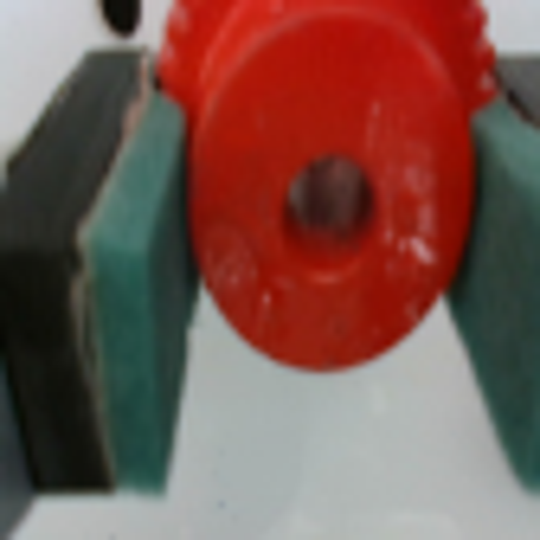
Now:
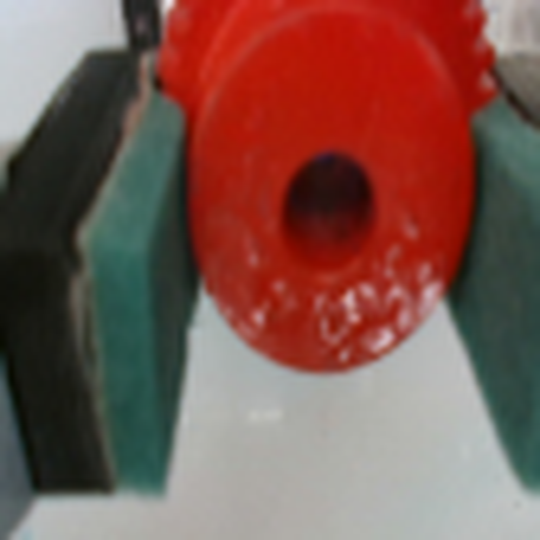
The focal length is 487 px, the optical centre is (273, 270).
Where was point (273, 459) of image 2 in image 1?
[317, 511]
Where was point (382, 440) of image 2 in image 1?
[420, 483]
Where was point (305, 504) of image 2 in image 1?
out of view
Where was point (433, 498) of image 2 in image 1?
[467, 529]
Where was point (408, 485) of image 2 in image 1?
[444, 520]
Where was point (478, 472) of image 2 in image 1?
[508, 502]
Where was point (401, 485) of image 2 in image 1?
[438, 521]
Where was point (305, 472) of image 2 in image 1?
[348, 519]
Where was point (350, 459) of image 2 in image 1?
[390, 503]
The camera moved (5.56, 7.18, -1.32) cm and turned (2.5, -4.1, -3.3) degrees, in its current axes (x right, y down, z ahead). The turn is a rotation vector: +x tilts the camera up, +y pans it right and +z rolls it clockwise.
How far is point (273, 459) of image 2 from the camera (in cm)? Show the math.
Same point in image 1: (317, 511)
Lens distortion: too large to triangulate
Estimated depth ≈ 41.0 cm
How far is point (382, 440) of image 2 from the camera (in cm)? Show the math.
Same point in image 1: (420, 483)
Lens distortion: too large to triangulate
Estimated depth ≈ 40.3 cm
